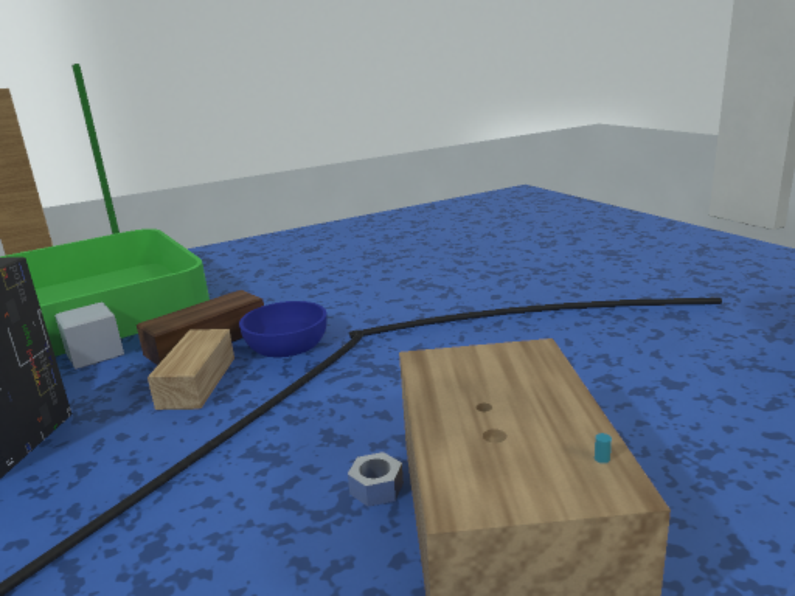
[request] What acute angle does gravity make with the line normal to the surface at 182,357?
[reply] 0 deg
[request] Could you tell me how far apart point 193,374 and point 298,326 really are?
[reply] 10cm
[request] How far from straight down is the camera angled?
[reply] 68 deg
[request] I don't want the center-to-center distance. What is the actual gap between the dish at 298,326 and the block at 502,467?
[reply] 11cm
